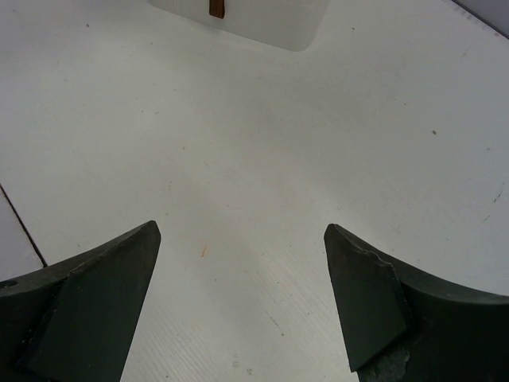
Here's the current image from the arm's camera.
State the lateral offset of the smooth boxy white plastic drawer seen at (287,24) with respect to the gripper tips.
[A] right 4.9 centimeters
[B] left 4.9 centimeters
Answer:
A
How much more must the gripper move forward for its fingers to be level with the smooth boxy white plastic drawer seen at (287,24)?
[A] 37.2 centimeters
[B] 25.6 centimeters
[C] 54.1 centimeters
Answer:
A
